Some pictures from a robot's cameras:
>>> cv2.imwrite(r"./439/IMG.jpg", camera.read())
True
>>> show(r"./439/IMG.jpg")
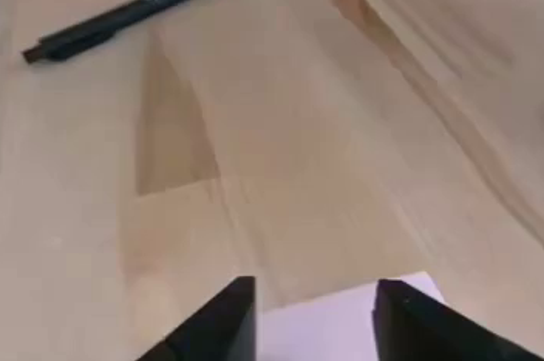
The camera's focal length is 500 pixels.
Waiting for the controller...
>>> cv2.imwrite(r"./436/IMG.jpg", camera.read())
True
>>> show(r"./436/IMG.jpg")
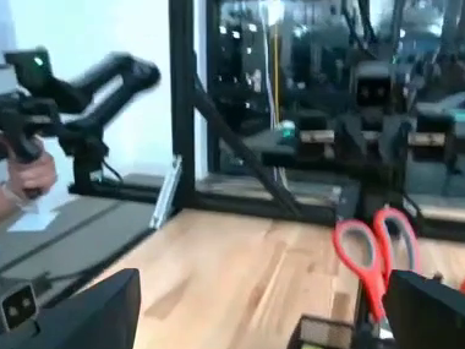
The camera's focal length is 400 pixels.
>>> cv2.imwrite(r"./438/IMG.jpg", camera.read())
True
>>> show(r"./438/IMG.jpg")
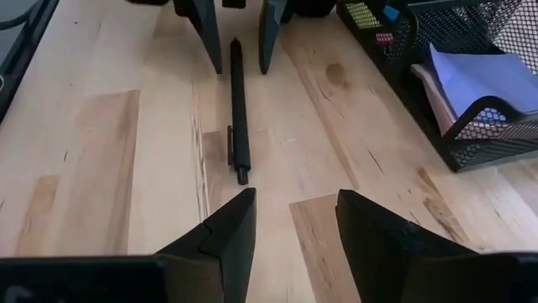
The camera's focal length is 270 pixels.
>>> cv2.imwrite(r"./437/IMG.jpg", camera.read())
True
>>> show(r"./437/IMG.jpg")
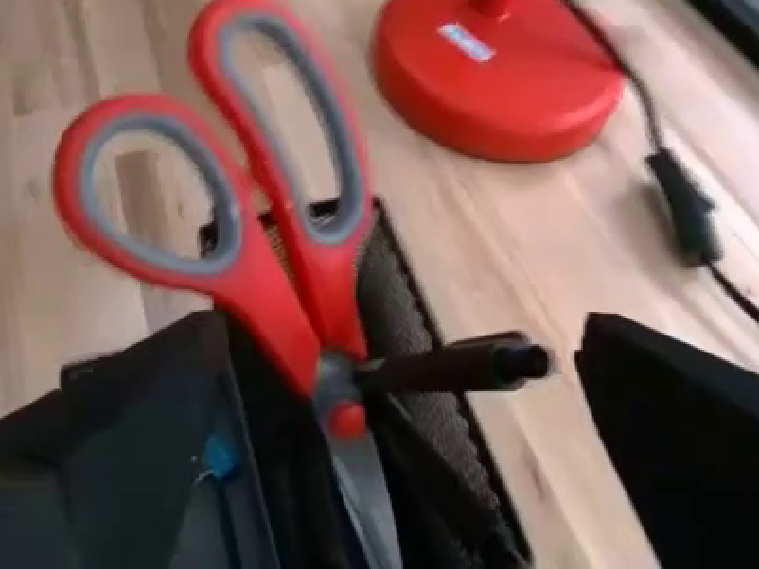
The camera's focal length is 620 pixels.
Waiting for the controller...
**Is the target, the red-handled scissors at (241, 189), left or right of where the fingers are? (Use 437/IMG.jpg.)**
Left.

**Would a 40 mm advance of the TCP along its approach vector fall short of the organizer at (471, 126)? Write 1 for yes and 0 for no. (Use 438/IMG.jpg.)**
1

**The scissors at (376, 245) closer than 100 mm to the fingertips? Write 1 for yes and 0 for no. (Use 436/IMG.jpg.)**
0

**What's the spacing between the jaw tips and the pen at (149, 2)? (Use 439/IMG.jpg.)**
206 mm.

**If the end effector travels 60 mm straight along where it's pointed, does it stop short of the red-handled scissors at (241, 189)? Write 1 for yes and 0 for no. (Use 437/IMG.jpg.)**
0

